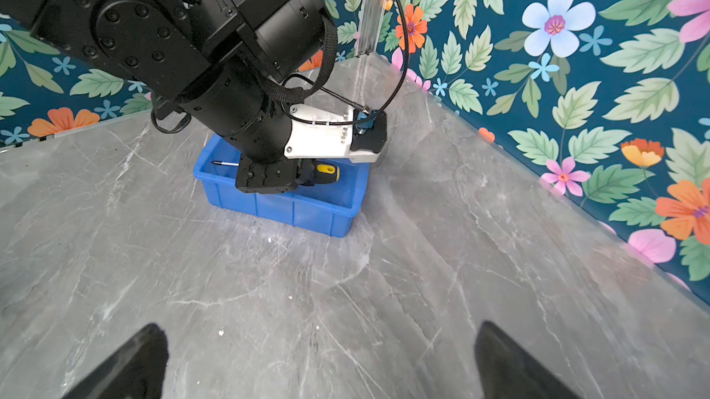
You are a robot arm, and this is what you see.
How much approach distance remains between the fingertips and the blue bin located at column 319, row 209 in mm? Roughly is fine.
Roughly 224mm.
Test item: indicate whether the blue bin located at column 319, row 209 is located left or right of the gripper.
Right.
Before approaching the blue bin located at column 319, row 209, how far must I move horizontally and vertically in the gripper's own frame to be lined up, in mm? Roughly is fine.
Right: 11mm; down: 114mm.
